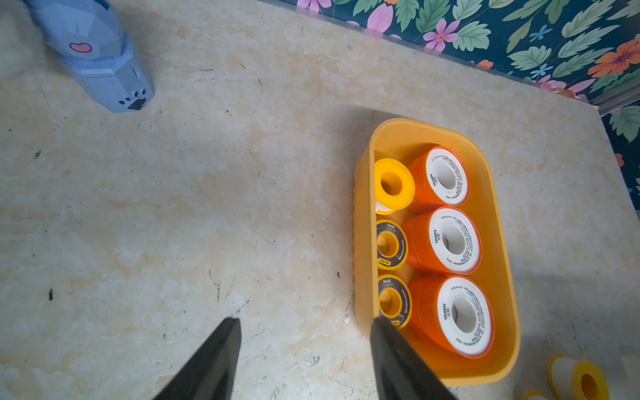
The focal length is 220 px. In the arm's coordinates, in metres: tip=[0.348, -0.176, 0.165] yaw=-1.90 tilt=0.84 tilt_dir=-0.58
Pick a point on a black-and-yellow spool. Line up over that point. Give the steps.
Black-and-yellow spool: pixel (390, 235)
Where the gripper would land: (272, 301)
Error right in the image ≈ 0.135 m
Error up in the image ≈ 0.067 m
Image right, in the arm's axes = (cos(yaw), sin(yaw)) = (cos(-1.90), sin(-1.90)) = (-0.323, -0.946)
Image up, in the arm's axes = (-sin(yaw), cos(yaw)) = (0.946, -0.323)
Move = error right * image right + error up * image up = 0.135 * (-0.323, -0.946) + 0.067 * (0.946, -0.323) = (0.020, -0.149) m
Target = tip + move = (0.348, -0.176) + (0.020, -0.149) = (0.368, -0.325) m
Distance to move = sqrt(0.020^2 + (-0.149)^2) = 0.150 m
Lined up already (within 0.02 m)? 0.150 >= 0.02, so no
